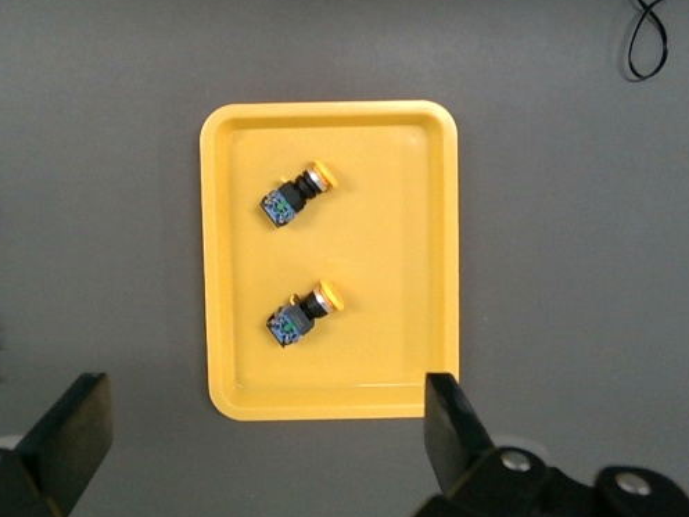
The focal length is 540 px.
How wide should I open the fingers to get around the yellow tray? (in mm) Approx. 265 mm
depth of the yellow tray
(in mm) Approx. 586 mm
